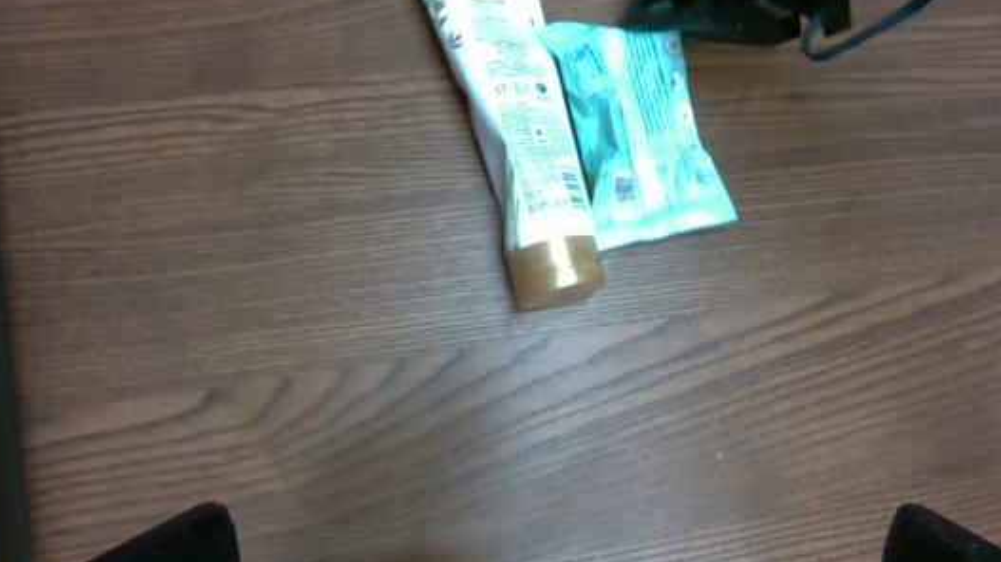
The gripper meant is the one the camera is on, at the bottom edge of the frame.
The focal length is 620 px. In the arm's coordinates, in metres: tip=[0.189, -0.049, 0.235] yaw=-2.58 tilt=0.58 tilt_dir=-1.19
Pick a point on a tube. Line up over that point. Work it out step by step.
Tube: pixel (485, 8)
Going straight down, the gripper lands at: (493, 433)
Gap right in the image ≈ -0.010 m
Gap up in the image ≈ 0.228 m
Image right, in the arm's axes = (cos(yaw), sin(yaw)) = (cos(-2.58), sin(-2.58)) = (-0.846, -0.533)
Image up, in the arm's axes = (-sin(yaw), cos(yaw)) = (0.533, -0.846)
Move = gap right × image right + gap up × image up = -0.010 × (-0.846, -0.533) + 0.228 × (0.533, -0.846) = (0.130, -0.188) m
New position = tip + move = (0.189, -0.049) + (0.130, -0.188) = (0.319, -0.237) m
Length of the move = √(0.130² + (-0.188)²) = 0.229 m
Lined up already (within 0.02 m)? 0.229 ≥ 0.02, so no
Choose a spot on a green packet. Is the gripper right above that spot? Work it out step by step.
Green packet: pixel (658, 192)
Going straight down, the gripper lands at: (493, 433)
Gap right in the image ≈ 0.088 m
Gap up in the image ≈ 0.134 m
Image right, in the arm's axes = (cos(yaw), sin(yaw)) = (cos(-2.58), sin(-2.58)) = (-0.846, -0.533)
Image up, in the arm's axes = (-sin(yaw), cos(yaw)) = (0.533, -0.846)
Move = gap right × image right + gap up × image up = 0.088 × (-0.846, -0.533) + 0.134 × (0.533, -0.846) = (-0.003, -0.160) m
New position = tip + move = (0.189, -0.049) + (-0.003, -0.160) = (0.186, -0.209) m
Length of the move = √((-0.003)² + (-0.160)²) = 0.160 m
Lined up (within 0.02 m)? 0.160 ≥ 0.02, so no
